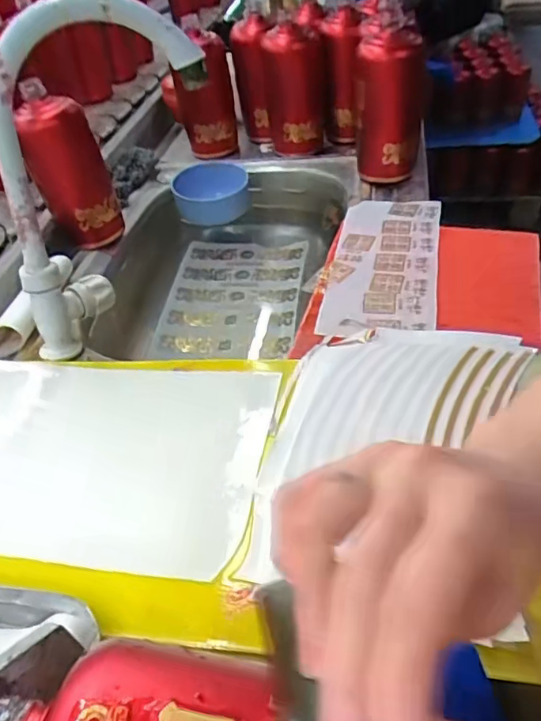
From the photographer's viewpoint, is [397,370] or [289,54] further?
[289,54]

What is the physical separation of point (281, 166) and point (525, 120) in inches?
63.31

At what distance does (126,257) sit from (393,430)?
484 mm

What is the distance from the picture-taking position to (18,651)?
238 millimetres

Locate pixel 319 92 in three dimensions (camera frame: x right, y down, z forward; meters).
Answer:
(0.075, -0.407, 0.839)

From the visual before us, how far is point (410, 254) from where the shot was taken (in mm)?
610

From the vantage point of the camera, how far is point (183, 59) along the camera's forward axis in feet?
1.528

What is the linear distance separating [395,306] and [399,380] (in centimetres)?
10.3

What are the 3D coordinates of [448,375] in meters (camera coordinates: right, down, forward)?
(0.149, 0.013, 0.464)

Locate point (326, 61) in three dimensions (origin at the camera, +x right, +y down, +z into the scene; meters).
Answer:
(0.081, -0.437, 0.809)

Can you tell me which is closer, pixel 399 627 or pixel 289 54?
pixel 399 627

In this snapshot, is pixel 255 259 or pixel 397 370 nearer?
pixel 397 370

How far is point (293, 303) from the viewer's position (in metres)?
0.715

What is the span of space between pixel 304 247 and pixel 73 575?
0.550 meters

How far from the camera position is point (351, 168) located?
0.803 m

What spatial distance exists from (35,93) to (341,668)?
65.0 cm

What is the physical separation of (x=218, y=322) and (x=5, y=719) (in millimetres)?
537

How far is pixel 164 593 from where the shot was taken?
35.7 cm

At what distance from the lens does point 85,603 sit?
1.157 ft

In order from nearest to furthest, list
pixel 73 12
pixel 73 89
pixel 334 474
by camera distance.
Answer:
1. pixel 334 474
2. pixel 73 12
3. pixel 73 89

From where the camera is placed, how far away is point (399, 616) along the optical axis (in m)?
0.157

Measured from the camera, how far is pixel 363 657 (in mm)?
164

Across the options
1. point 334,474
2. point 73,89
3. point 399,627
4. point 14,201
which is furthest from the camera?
point 73,89
